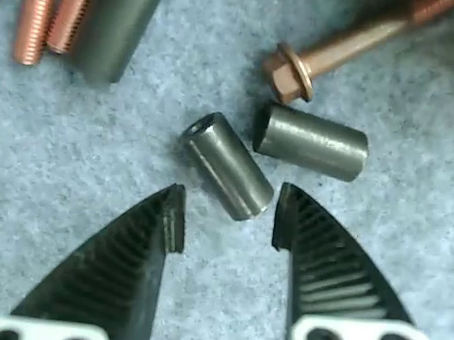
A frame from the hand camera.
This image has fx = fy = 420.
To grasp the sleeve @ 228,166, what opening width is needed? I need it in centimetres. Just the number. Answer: 1.8
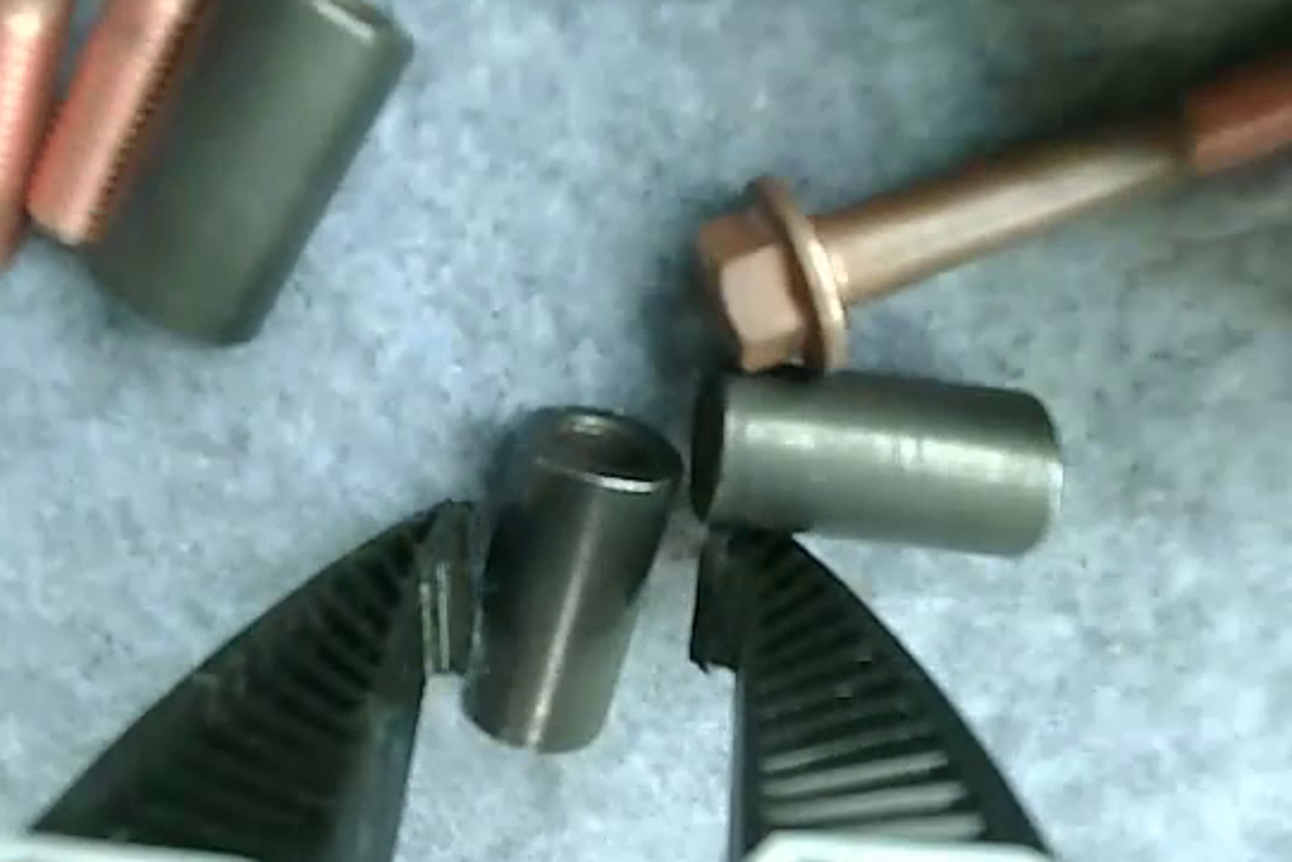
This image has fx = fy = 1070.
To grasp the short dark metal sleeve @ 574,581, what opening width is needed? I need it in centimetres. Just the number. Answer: 1.7
